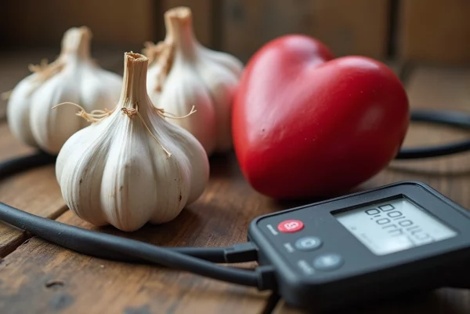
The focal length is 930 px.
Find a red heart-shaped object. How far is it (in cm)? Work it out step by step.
Location: (315, 118)
Edges: (233, 126), (409, 112)
Span in the image = sqrt((409 - 233)**2 + (126 - 112)**2) = 177 px
Real span ~ 7.0 cm
Depth = focal length * real span / span in the image = 930 * 7.0 / 177 = 36.8 cm
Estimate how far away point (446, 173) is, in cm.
41.9
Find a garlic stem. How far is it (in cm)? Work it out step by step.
Location: (134, 81)
Edges: (133, 107), (135, 53)
Span in the image = sqrt((135 - 133)**2 + (107 - 53)**2) = 54 px
Real span ~ 2.0 cm
Depth = focal length * real span / span in the image = 930 * 2.0 / 54 = 34.4 cm
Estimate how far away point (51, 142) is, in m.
0.409
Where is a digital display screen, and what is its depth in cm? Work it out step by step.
Location: (393, 226)
Edges: (334, 215), (456, 232)
Span in the image = sqrt((456 - 334)**2 + (232 - 215)**2) = 123 px
Real span ~ 4.2 cm
Depth = focal length * real span / span in the image = 930 * 4.2 / 123 = 31.8 cm
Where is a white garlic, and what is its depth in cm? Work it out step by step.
Location: (131, 160)
Edges: (107, 223), (146, 58)
Span in the image = sqrt((146 - 107)**2 + (223 - 58)**2) = 170 px
Real span ~ 6.3 cm
Depth = focal length * real span / span in the image = 930 * 6.3 / 170 = 34.5 cm
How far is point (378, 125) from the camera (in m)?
0.365
